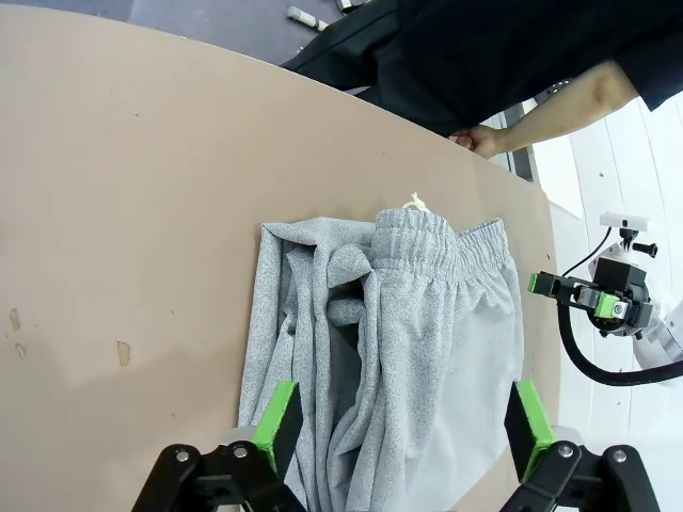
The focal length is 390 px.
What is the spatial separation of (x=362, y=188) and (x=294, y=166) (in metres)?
0.069

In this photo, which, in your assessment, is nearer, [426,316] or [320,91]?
[426,316]

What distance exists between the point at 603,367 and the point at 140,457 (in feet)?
6.285

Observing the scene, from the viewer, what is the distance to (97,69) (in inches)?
6.58

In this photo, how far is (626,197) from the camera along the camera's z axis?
1.343 meters

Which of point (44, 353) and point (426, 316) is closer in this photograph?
point (44, 353)

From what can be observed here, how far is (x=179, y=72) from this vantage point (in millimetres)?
205

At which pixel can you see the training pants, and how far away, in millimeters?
(395, 353), 205 millimeters

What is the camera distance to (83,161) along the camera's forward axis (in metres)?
0.162

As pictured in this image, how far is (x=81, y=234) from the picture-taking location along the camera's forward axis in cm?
16.0

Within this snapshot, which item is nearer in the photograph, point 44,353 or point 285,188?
point 44,353

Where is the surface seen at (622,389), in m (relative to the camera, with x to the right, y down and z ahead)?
(1.324, 0.602, 1.392)

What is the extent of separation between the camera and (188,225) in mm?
202

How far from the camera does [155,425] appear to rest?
17.2cm

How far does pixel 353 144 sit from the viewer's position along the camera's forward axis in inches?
12.12

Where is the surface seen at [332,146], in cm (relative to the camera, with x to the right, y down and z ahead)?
(-0.6, -8.9, 29.0)

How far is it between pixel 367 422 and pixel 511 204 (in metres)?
0.472
